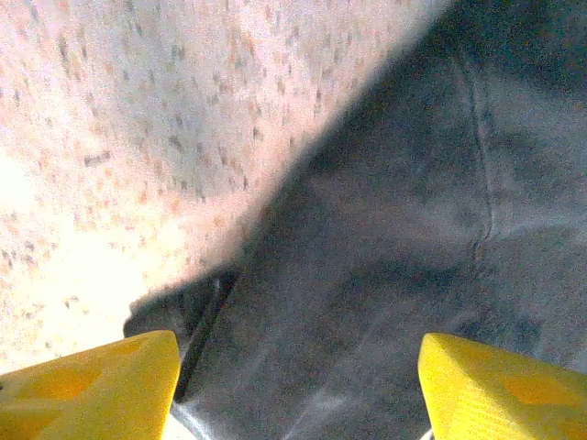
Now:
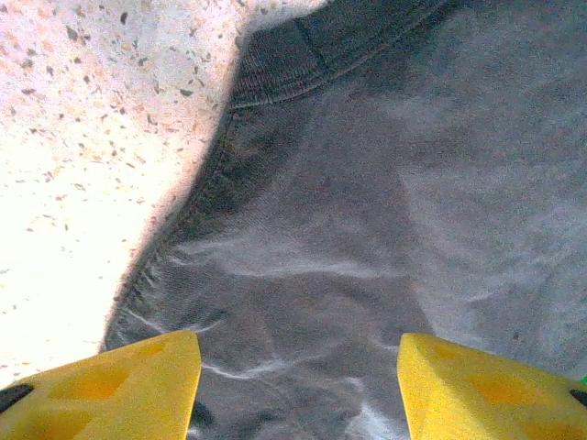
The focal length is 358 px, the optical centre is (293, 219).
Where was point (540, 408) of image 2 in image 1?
on the gripper
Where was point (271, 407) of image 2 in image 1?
out of view
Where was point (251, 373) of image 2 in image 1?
out of view
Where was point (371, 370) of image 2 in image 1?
out of view
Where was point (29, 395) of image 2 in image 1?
on the gripper
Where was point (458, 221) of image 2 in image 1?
hidden
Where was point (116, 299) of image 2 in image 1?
out of view
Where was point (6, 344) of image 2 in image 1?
out of view
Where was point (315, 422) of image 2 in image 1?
out of view
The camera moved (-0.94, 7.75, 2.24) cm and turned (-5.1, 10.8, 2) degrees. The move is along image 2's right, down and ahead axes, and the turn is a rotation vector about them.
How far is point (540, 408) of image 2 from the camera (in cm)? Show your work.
Same point in image 1: it moves with the camera, so can't triangulate
Depth by eye ≈ 5.8 cm
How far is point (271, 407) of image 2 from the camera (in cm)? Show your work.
Same point in image 1: out of view, so can't triangulate
Depth by eye ≈ 26.3 cm
